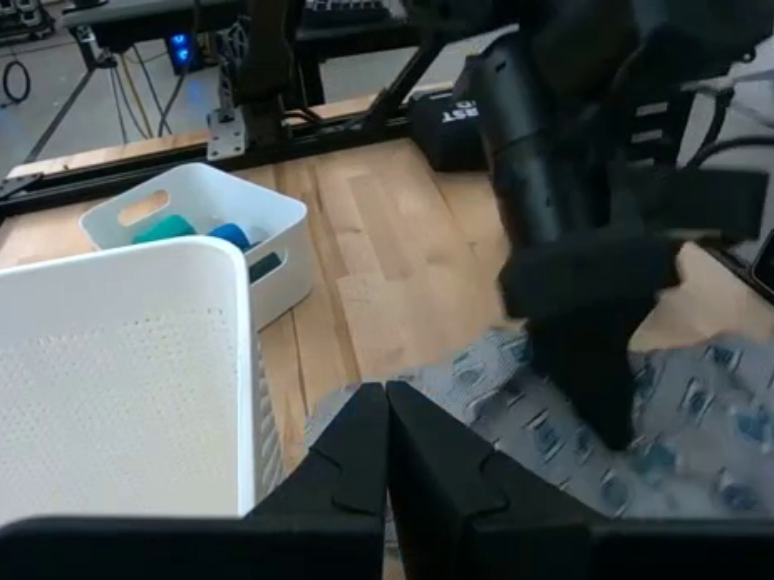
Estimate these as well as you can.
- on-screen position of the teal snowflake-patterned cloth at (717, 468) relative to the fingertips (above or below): below
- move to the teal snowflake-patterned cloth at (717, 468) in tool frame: right: 15.4 cm, down: 8.9 cm, forward: 9.7 cm
